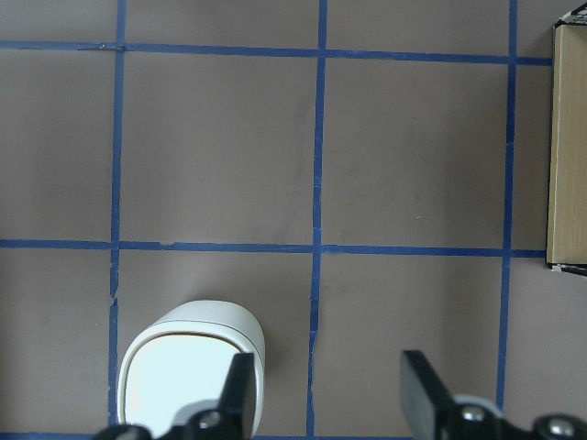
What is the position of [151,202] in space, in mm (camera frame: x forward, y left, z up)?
(512, 178, 18)

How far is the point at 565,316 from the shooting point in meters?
0.532

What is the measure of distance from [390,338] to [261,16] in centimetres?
42.4

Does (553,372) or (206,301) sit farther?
(553,372)

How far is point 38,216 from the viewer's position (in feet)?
1.663

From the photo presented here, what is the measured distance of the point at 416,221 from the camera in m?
0.523

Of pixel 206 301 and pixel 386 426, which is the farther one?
pixel 386 426

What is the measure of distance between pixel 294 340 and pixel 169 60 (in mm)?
373

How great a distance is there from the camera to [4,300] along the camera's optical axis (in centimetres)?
51.1

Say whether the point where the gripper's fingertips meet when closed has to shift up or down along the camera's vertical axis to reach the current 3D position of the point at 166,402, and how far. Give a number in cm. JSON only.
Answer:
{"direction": "down", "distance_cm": 10.9}

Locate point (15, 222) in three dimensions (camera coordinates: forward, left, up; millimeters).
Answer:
(506, 341, -6)

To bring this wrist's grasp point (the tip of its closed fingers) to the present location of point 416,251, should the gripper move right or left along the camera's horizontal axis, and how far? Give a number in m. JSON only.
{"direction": "right", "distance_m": 0.135}

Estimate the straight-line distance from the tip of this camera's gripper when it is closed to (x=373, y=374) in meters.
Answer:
0.401

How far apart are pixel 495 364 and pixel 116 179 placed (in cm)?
52.0

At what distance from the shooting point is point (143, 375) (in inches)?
15.08

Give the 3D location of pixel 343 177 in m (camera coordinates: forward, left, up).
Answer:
(0.518, -0.054, 0.049)

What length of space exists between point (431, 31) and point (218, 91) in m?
0.269

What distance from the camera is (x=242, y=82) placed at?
51.1 centimetres

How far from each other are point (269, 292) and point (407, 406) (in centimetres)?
41.1

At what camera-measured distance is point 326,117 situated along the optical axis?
515mm

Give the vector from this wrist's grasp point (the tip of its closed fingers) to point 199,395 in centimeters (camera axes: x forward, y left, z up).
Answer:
(22.6, 10.1, -10.3)

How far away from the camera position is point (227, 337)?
1.262 feet

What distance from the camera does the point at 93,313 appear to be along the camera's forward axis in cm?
51.5

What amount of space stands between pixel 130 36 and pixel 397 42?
321 mm
